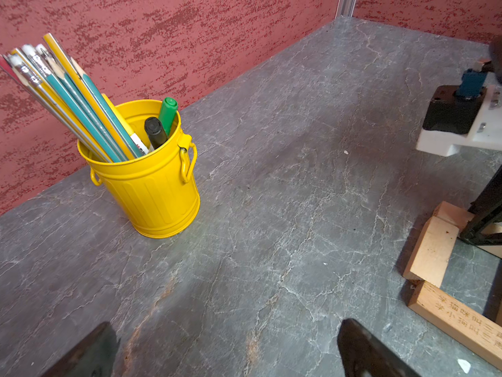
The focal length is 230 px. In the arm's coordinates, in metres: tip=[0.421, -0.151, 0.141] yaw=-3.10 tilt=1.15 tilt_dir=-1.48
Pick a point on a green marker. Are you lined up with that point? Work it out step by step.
Green marker: pixel (170, 105)
Spot straight below the gripper: (244, 366)
Gap right in the image ≈ -0.053 m
Gap up in the image ≈ 0.175 m
Image right, in the arm's axes = (cos(yaw), sin(yaw)) = (cos(-3.10), sin(-3.10)) = (-0.999, -0.042)
Image up, in the arm's axes = (-sin(yaw), cos(yaw)) = (0.042, -0.999)
Move = gap right × image right + gap up × image up = -0.053 × (-0.999, -0.042) + 0.175 × (0.042, -0.999) = (0.060, -0.173) m
Target = tip + move = (0.421, -0.151) + (0.060, -0.173) = (0.481, -0.324) m
Distance to move = √(0.060² + (-0.173)²) = 0.183 m
Lined up (within 0.02 m)? 0.183 ≥ 0.02, so no
